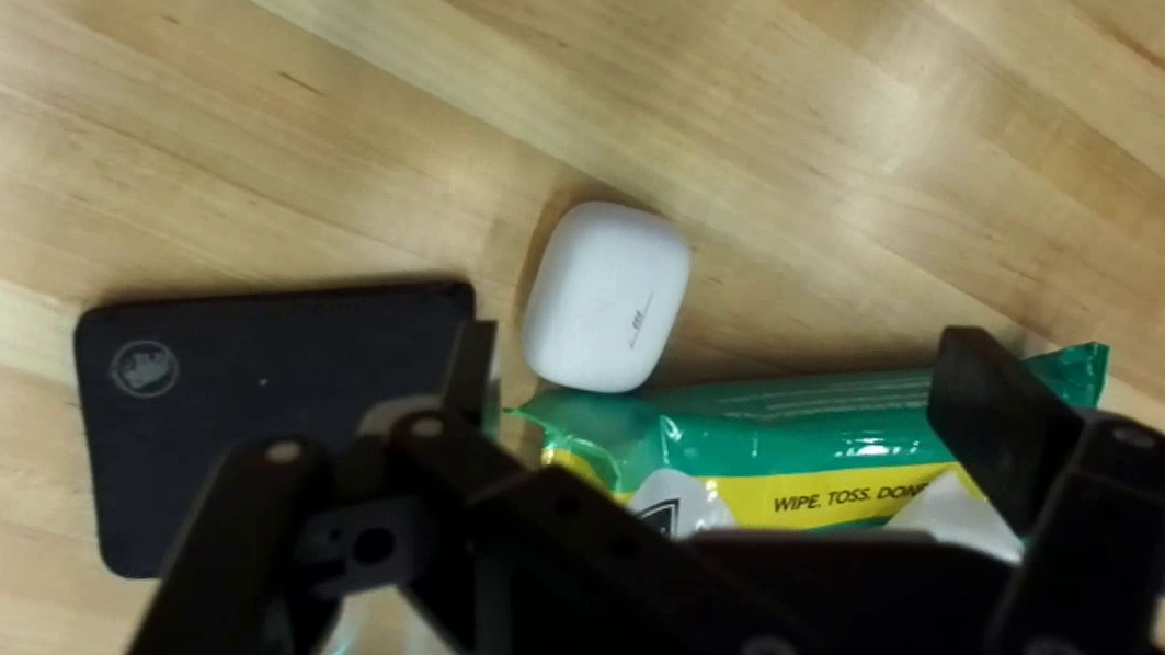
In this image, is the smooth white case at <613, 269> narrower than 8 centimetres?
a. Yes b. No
a
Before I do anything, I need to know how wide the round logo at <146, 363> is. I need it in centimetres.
1.8 centimetres
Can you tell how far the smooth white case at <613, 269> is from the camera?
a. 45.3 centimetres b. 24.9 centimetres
b
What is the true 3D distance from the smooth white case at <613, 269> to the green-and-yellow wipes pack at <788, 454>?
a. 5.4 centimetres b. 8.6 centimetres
b
